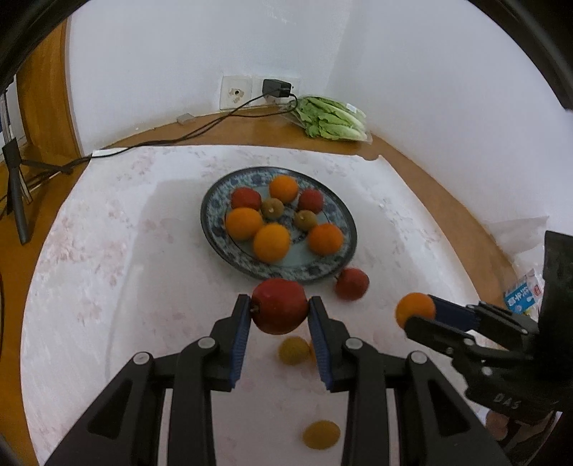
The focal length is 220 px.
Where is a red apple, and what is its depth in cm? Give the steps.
Position in the image: (279, 303)
Edge pixels: (251, 306), (308, 306)
Size in the image = 308 − 251 = 57 px
True size ≈ 3.0 cm
Distance from the camera = focal length × true size ÷ size in the image = 220 × 3.0 ÷ 57 = 11.6 cm
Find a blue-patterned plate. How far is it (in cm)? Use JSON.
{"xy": [301, 266], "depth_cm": 21.7}
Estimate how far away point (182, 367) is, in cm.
6.3
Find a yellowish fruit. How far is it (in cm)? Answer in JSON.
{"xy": [293, 350], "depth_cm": 15.1}
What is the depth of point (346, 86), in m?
0.569
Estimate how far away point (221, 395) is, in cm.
13.4
